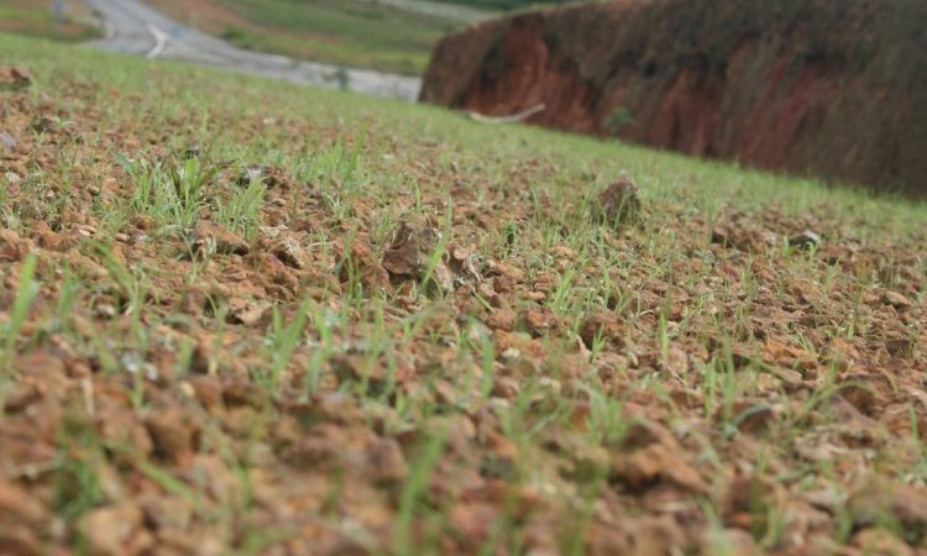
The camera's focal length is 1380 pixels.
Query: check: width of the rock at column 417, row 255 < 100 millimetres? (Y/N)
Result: Y
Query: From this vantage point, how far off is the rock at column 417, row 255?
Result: 1078 millimetres
